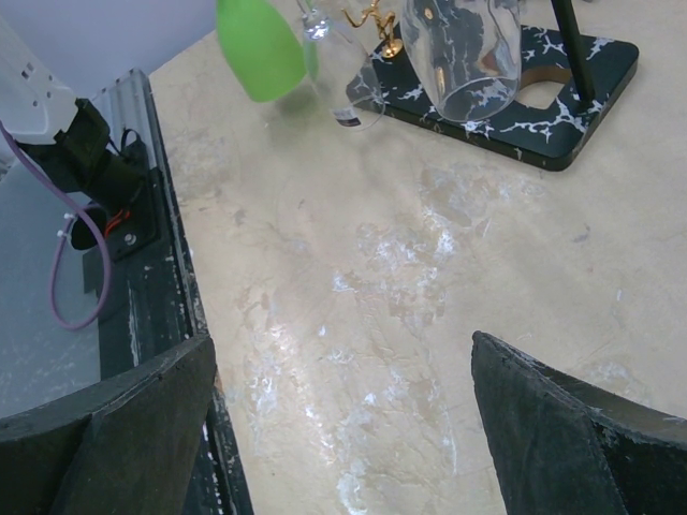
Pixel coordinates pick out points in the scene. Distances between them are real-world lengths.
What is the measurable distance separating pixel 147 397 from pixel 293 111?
527 millimetres

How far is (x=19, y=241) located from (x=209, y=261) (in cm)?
37.3

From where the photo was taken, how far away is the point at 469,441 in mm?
329

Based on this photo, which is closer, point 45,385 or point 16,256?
point 45,385

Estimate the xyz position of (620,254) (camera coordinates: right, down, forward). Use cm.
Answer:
(21.0, -0.2, 34.9)

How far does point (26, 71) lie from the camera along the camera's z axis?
0.444 meters

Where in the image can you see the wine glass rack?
(403,84)

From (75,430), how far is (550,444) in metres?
0.084

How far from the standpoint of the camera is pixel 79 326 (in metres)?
0.541

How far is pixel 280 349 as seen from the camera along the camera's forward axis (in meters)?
0.426

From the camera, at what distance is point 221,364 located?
0.443m

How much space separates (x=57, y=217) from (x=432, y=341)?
0.587 meters

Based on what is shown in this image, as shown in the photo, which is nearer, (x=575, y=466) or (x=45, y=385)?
(x=575, y=466)

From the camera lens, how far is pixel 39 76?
45.8cm

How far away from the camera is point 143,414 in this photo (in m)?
0.095

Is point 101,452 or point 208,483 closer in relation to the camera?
point 101,452

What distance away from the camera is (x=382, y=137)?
50.2 centimetres

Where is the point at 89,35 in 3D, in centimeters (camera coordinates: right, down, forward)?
(-39.9, -34.8, 73.1)
